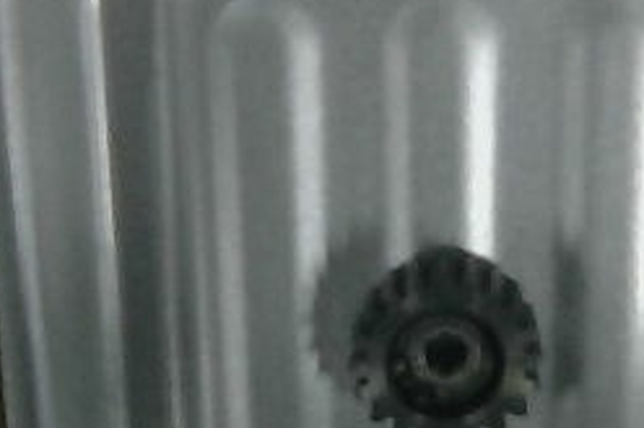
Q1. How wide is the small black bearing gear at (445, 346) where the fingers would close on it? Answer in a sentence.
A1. The span of the small black bearing gear at (445, 346) from edge to edge is 2.2 cm.

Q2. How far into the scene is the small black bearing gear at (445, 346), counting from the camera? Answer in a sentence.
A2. The small black bearing gear at (445, 346) appears at a camera distance of 13.7 cm.

